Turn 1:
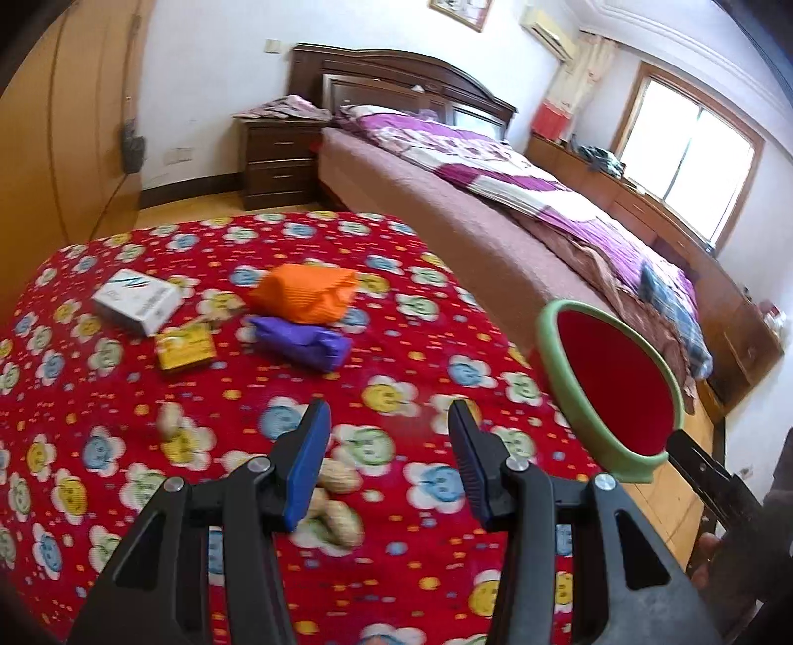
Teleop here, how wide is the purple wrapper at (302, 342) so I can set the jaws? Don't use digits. Three centimetres.
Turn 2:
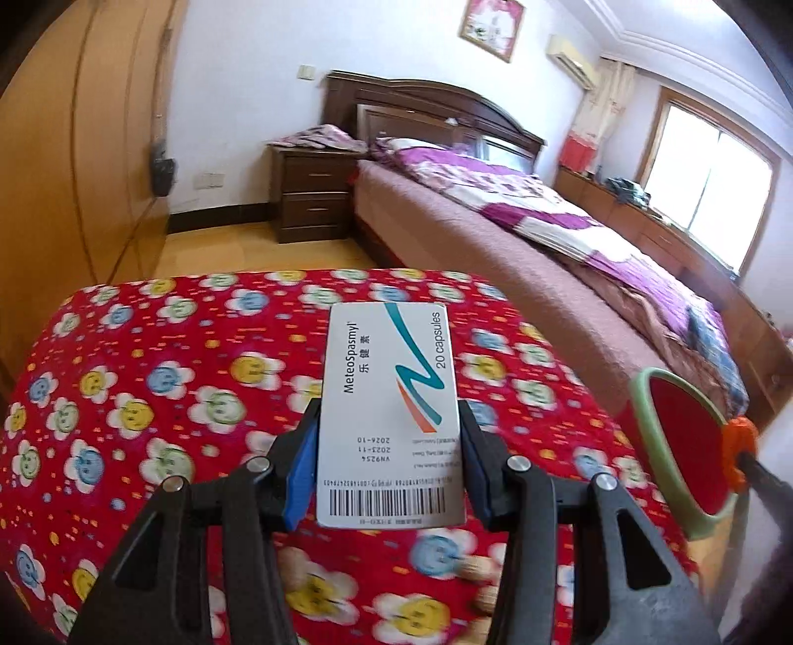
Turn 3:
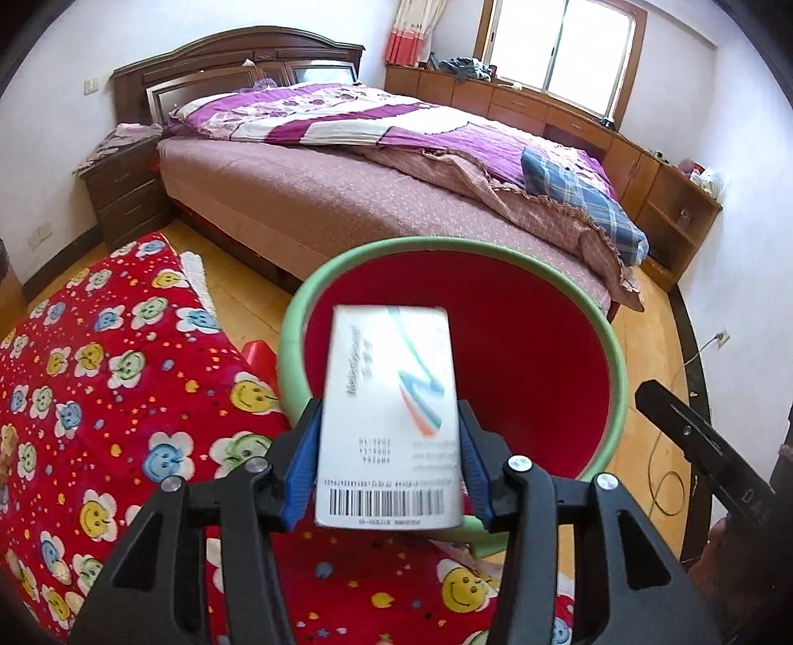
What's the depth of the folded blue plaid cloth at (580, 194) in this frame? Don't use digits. Fifty centimetres.
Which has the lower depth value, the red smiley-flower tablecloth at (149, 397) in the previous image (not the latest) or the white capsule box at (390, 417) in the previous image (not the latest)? The white capsule box.
